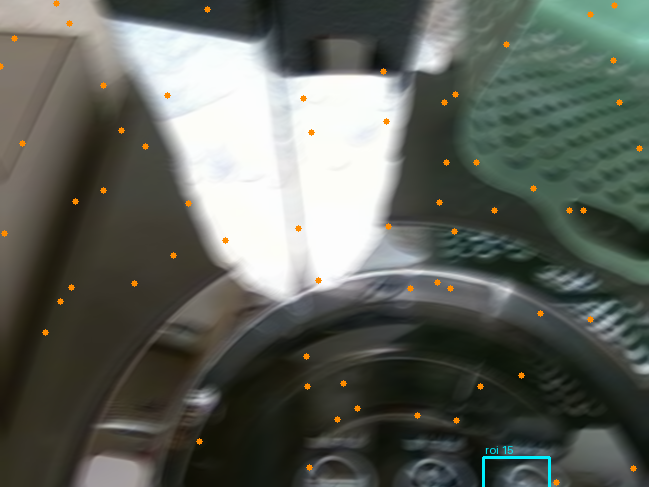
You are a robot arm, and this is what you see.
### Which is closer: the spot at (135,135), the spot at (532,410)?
Should be the spot at (532,410).

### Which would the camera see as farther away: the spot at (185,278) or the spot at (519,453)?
Farther: the spot at (185,278)

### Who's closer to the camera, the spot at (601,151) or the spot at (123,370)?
Closer: the spot at (123,370)

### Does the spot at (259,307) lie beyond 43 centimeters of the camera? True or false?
true

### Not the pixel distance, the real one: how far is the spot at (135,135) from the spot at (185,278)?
roughly 23.0 centimeters

